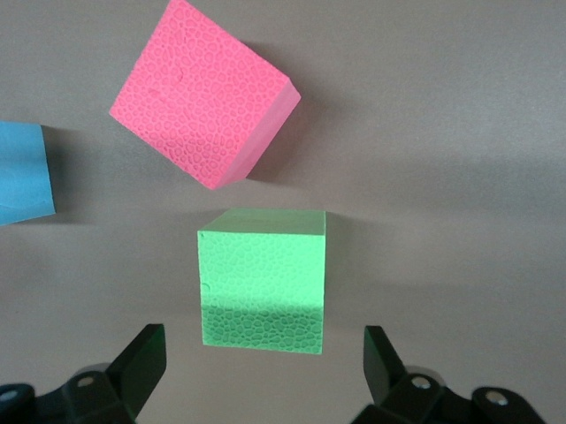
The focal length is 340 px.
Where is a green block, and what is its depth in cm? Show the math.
Position in the image: (263, 278)
Opposite edges: (200, 279), (324, 282)
Size in pixels = √((324 − 200)² + (282 − 279)²) = 124 px
Real size ≈ 5.9 cm
Distance = focal length × real size / size in pixels = 340 × 5.9 / 124 = 16.2 cm
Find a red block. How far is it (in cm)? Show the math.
Position in the image: (206, 93)
Opposite edges: (160, 152), (242, 43)
Size in pixels = √((242 − 160)² + (152 − 43)²) = 136 px
Real size ≈ 5.9 cm
Distance = focal length × real size / size in pixels = 340 × 5.9 / 136 = 14.8 cm
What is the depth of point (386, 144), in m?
0.200
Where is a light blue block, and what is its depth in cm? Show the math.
Position in the image: (22, 172)
Opposite edges: (27, 123), (27, 219)
Size in pixels = 219 − 123 = 96 px
Real size ≈ 6.2 cm
Distance = focal length × real size / size in pixels = 340 × 6.2 / 96 = 22.0 cm
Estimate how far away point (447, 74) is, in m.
0.189
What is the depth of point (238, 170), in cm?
17.7
